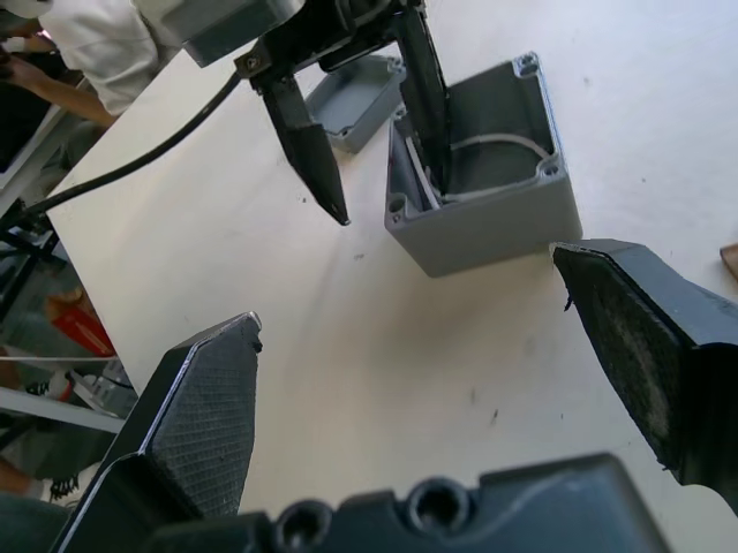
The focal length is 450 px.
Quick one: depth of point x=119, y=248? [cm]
42.4
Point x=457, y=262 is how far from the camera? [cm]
21.3
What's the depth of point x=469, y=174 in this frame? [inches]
9.4
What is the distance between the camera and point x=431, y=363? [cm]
20.6
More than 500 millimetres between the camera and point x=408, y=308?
no
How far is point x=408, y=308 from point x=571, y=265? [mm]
134
